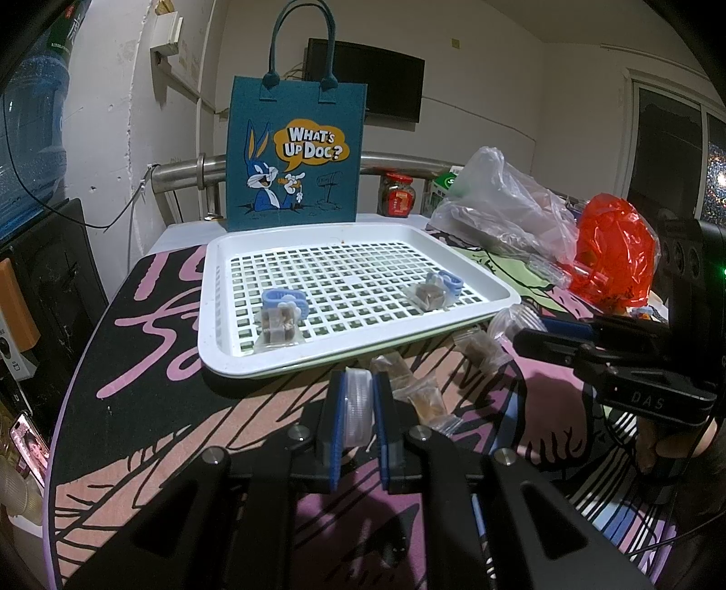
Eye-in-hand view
**what's the real distance pixel 517,106 to pixel 204,167
[centimeters] Just the number.**
254.1

**How far is pixel 350,534 to pixel 286,164? [centimeters] Just the number.**
52.9

**What depth would a depth sensor at the camera report for pixel 439,319? [centimeters] Just the number.**
21.7

**depth of pixel 350,534
[centimeters] Just the number.**
10.9

**I'd like to know which is nearer the camera: pixel 286,164 or pixel 280,466.**
pixel 280,466

**Say the depth of pixel 517,106. [centimeters] Just the number.**
166.6

**How much distance lies between pixel 439,319 and pixel 265,126, point to point? [centimeters] Just the number.**
44.3

**How much distance separates the camera from pixel 204,167? [centimeters] Just the number.**
44.7

